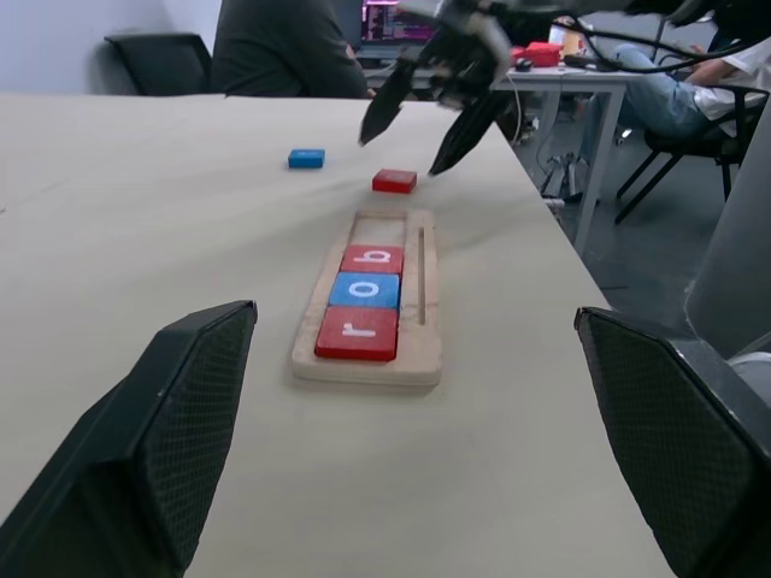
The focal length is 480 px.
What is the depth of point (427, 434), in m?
0.16
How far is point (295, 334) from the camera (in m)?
0.21
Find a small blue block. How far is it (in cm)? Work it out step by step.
Position in the image: (301, 157)
Opposite edges: (288, 158), (324, 158)
Size in pixels = 324 - 288 = 36 px
Real size ≈ 3.1 cm
Depth = focal length × real size / size in pixels = 480 × 3.1 / 36 = 41.3 cm
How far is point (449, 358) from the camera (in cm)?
20.0
